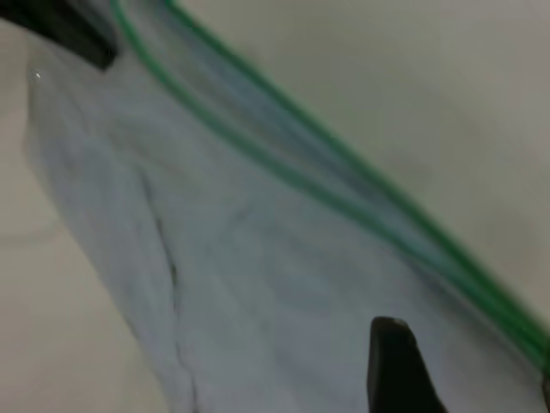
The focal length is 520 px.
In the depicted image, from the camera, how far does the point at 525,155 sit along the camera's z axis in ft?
1.051

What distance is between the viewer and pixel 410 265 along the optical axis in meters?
0.314

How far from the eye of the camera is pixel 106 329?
33.5cm

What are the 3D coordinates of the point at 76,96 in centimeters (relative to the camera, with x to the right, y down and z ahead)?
(-14.1, -8.3, 38.5)

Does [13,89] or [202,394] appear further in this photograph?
[13,89]

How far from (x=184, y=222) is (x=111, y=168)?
70mm

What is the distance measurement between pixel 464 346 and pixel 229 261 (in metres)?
0.150

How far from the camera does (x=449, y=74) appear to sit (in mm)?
345

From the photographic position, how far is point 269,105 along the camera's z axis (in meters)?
0.349

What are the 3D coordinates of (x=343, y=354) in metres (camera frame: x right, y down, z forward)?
(0.044, 0.087, 0.317)

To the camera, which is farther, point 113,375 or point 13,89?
point 13,89

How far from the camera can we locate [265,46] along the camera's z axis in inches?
14.74

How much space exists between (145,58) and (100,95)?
4.2 cm

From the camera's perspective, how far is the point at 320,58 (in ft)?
1.195

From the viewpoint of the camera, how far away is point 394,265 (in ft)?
1.039

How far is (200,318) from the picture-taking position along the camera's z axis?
33.7 cm

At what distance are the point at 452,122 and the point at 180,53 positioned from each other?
0.632 ft

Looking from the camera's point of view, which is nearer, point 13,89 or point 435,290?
point 435,290

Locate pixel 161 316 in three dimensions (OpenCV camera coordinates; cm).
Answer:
(-7.0, 6.8, 33.8)

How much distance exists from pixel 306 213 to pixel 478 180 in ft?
0.350

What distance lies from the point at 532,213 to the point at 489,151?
4.5 centimetres
